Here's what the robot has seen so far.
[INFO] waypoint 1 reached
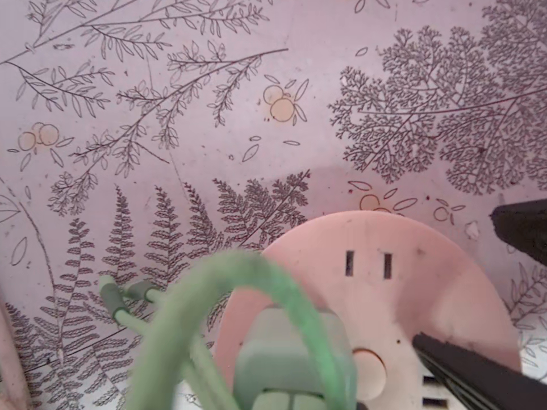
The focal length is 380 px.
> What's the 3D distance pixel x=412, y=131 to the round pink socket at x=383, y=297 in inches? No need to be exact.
approx 3 in
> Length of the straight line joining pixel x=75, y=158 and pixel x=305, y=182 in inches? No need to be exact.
Just about 4 in.
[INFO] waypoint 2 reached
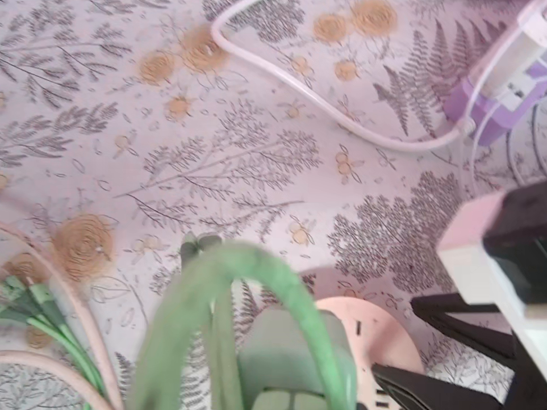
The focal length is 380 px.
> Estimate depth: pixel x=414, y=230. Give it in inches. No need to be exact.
Around 11 in.
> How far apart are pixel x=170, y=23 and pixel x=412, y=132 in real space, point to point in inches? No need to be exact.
Around 8 in, point to point.
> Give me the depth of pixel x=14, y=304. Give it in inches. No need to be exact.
That's 10 in.
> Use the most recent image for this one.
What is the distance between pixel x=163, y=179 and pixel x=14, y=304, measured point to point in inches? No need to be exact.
My estimate is 5 in.
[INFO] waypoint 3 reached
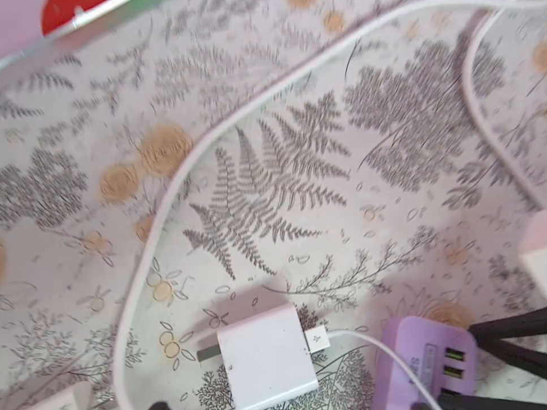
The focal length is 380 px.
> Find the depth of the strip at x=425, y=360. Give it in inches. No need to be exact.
About 9 in.
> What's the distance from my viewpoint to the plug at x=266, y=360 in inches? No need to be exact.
The plug at x=266, y=360 sits about 9 in away.
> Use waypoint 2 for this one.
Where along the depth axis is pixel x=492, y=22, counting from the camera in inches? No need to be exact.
The depth is 13 in.
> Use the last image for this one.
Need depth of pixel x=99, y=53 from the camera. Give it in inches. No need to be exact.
Looks like 12 in.
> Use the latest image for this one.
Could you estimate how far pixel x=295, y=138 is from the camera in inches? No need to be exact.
Approximately 12 in.
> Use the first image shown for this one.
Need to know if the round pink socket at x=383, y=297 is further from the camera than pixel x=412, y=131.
No
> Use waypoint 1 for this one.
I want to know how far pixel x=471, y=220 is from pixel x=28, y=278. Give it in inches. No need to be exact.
~7 in
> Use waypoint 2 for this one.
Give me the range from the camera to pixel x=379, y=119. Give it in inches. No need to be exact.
I'd estimate 12 in.
